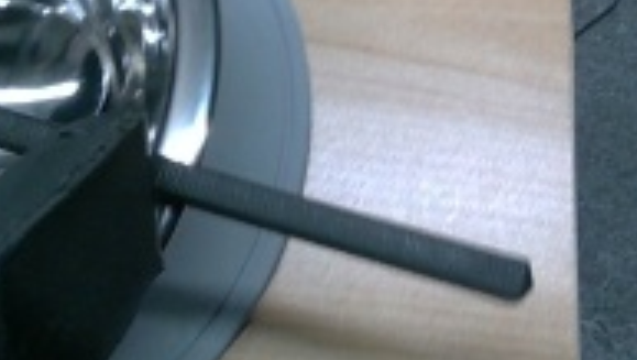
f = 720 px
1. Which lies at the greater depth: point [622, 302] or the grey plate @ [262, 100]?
point [622, 302]
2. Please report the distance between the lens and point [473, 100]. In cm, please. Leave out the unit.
16.5
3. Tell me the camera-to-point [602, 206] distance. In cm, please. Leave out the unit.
82.7
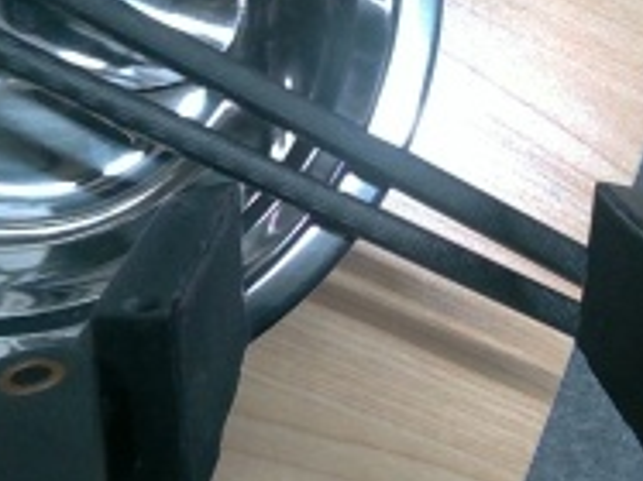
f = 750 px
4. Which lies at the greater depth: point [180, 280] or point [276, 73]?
point [276, 73]
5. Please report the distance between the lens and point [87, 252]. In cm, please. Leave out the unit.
12.6
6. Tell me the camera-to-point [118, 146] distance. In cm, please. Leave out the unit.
14.0
